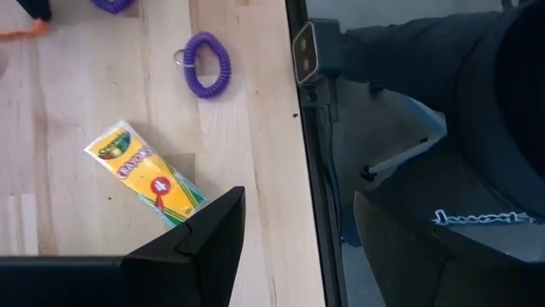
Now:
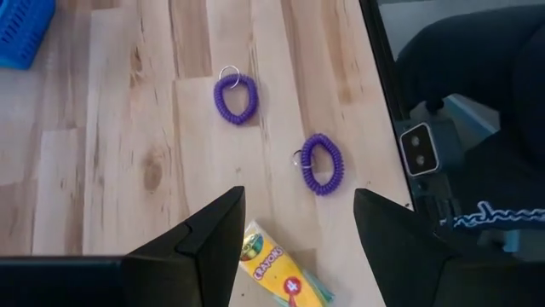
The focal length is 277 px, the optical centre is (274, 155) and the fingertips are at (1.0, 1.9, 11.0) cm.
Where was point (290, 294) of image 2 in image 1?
[157, 194]
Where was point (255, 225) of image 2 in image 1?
[124, 125]
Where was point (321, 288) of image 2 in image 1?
[193, 189]
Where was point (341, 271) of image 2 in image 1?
[220, 176]
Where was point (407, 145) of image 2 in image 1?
[297, 50]
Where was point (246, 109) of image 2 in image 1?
out of view
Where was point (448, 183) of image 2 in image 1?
[328, 88]
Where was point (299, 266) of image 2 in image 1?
[171, 168]
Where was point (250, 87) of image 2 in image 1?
out of view
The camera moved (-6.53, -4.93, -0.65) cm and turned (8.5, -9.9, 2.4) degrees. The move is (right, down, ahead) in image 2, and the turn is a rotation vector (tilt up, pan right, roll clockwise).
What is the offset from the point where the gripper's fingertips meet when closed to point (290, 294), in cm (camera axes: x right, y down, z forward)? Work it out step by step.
In image 1: (157, 194)
Lens distortion: small
Without the rotation = (157, 194) rotated by (-8.5, 9.9, -2.4) degrees = (210, 238)
Disparity in x = 210 - 290 = -80 px
Pixels from centre = 210 - 274 = -64 px
Depth = (focal length · move right - pixels from centre · move ahead) / disparity = (277 · (-6.53) - (-64) · (-0.65)) / (-80) = (-1808.81 - 41.6) / (-80) = -1850.41 / (-80) = 23.1 cm
Right of the camera = (x - centre x) · depth / focal length = (290 - 274) · 23.1 / 277 = 1.3 cm
Down from the camera = (y - centre y) · depth / focal length = (294 - 155) · 23.1 / 277 = 11.6 cm
From the fingertips = (right, down, depth) - fingertips = (1.3, 11.6, 23.1) - (1.0, 1.9, 11.0) = (0.3, 9.7, 12.1) cm
Is that point where the fingertips would close? no
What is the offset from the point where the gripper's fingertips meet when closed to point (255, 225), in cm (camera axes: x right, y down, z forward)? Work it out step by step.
In image 1: (124, 125)
Lens distortion: small
Without the rotation = (124, 125) rotated by (-8.5, 9.9, -2.4) degrees = (181, 172)
Disparity in x = 181 - 255 = -74 px
Pixels from centre = 181 - 274 = -93 px
Depth = (focal length · move right - pixels from centre · move ahead) / disparity = (277 · (-6.53) - (-93) · (-0.65)) / (-74) = (-1808.81 - 60.45) / (-74) = -1869.26 / (-74) = 25.3 cm
Right of the camera = (x - centre x) · depth / focal length = (255 - 274) · 25.3 / 277 = -1.7 cm
Down from the camera = (y - centre y) · depth / focal length = (225 - 155) · 25.3 / 277 = 6.4 cm
From the fingertips = (right, down, depth) - fingertips = (-1.7, 6.4, 25.3) - (1.0, 1.9, 11.0) = (-2.7, 4.5, 14.3) cm
Is that point where the fingertips would close? no
